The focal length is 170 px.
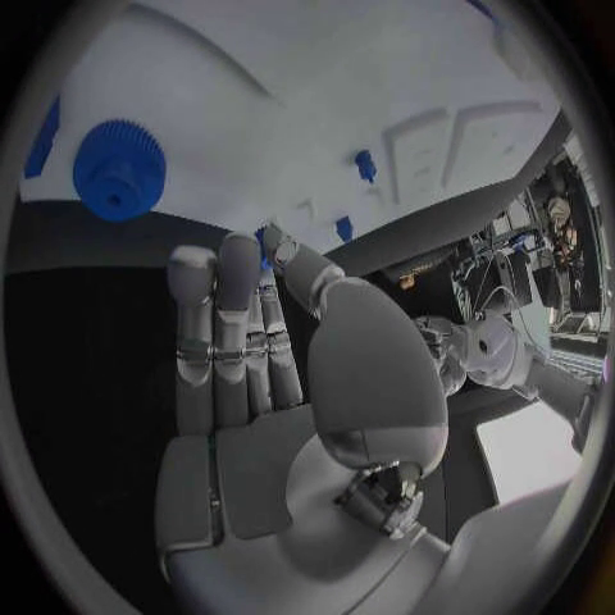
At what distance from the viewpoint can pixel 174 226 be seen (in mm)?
132

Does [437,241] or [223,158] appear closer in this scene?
[223,158]

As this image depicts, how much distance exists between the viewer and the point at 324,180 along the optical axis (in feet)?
0.442

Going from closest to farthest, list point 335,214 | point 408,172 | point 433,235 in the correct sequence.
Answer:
point 408,172
point 335,214
point 433,235

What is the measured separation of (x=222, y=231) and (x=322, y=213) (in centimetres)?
11.3

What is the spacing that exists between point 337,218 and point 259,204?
0.103 metres

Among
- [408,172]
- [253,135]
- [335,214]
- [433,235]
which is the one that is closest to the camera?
[253,135]

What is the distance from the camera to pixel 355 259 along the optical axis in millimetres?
426

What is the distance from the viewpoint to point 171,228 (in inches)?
5.25

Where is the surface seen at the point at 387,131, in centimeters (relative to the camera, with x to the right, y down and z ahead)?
(6.1, -10.1, 9.0)

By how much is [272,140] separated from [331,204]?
0.321 ft

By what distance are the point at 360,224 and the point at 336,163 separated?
128 millimetres

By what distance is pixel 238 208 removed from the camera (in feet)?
0.459

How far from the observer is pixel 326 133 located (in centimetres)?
9.1

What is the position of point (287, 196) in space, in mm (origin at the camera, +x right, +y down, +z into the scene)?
(-14, -81, 145)

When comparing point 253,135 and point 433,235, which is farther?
point 433,235

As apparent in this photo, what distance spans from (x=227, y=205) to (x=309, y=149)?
78mm

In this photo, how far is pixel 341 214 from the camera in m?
0.197

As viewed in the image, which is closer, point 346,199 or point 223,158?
point 223,158

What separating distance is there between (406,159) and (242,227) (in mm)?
166

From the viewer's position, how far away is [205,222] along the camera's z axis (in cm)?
14.2

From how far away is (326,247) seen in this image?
28.8 cm

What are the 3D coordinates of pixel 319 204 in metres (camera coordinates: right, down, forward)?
(0.018, -0.087, 0.169)
